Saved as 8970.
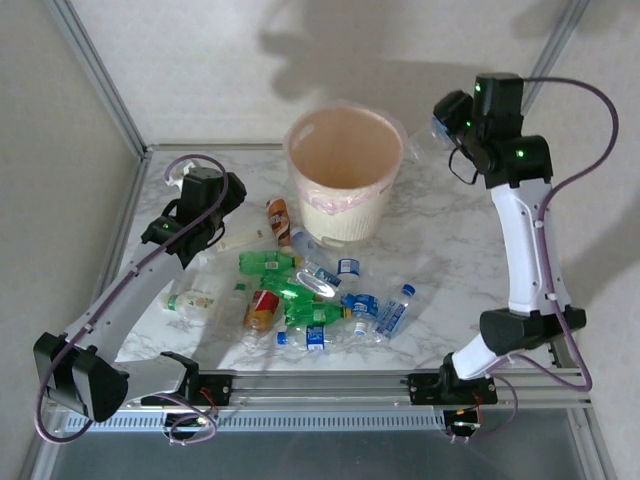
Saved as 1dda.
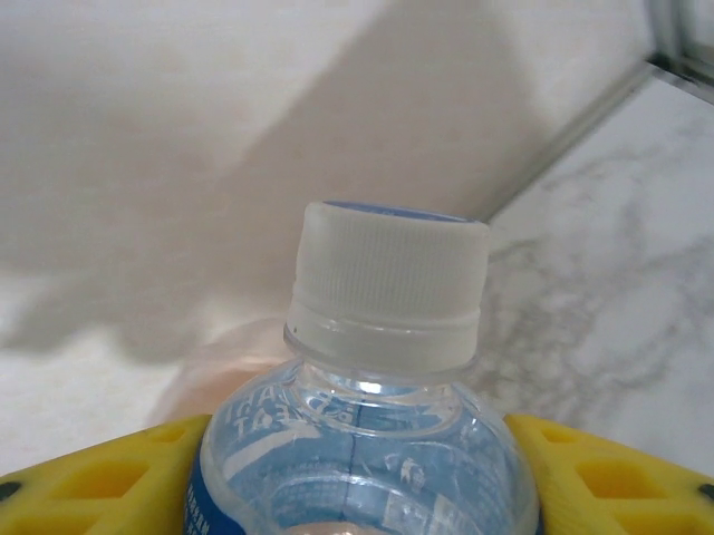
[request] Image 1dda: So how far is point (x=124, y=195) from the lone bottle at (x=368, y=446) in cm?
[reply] 41.0 centimeters
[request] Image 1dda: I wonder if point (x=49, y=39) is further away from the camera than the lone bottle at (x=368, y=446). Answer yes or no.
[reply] yes
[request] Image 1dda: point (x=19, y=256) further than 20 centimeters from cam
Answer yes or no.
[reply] yes
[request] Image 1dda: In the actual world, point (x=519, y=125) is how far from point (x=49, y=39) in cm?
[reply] 47.8 centimeters
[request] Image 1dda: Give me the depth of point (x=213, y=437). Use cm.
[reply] 8.3 centimeters
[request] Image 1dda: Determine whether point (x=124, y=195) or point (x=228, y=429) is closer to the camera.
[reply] point (x=228, y=429)
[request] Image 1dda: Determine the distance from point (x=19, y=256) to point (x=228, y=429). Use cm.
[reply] 44.5 centimeters
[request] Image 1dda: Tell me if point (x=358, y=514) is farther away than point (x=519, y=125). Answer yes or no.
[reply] no
